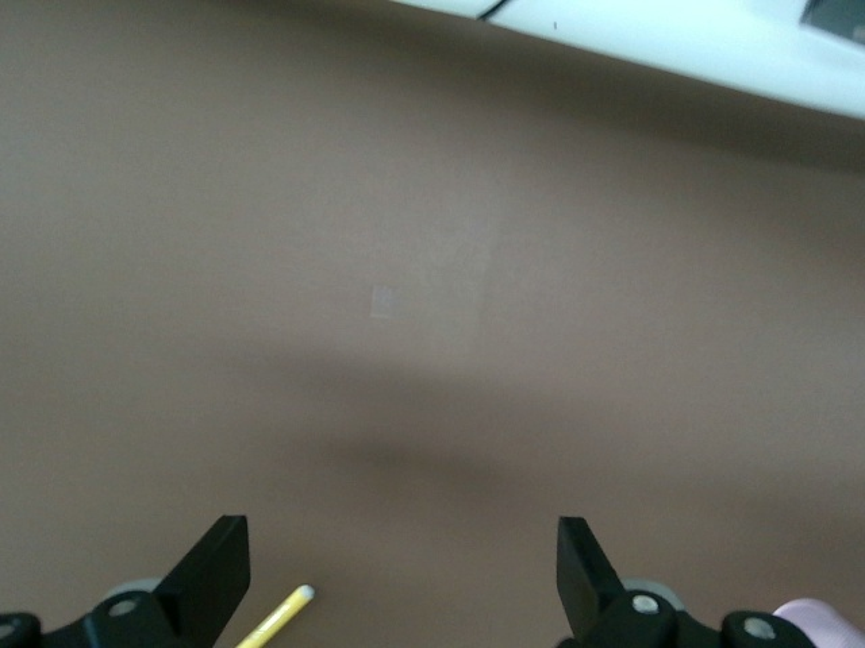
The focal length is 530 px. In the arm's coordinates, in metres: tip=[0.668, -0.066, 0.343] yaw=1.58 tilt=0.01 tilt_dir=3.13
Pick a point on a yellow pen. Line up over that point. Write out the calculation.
Yellow pen: pixel (304, 593)
Spot straight below the gripper: (426, 366)
Offset right in the picture ~ -0.126 m
Offset up in the picture ~ -0.221 m
Picture right, in the arm's axes = (cos(yaw), sin(yaw)) = (cos(1.58), sin(1.58)) = (-0.009, 1.000)
Picture up, in the arm's axes = (-sin(yaw), cos(yaw)) = (-1.000, -0.009)
Move = offset right * picture right + offset up * picture up = -0.126 * (-0.009, 1.000) + (-0.221) * (-1.000, -0.009) = (0.222, -0.124) m
Target = tip + move = (0.668, -0.066) + (0.222, -0.124) = (0.890, -0.190) m
Length of the move = sqrt(0.222**2 + (-0.124)**2) = 0.254 m
Lined up before the move (within 0.02 m)? 0.254 >= 0.02, so no
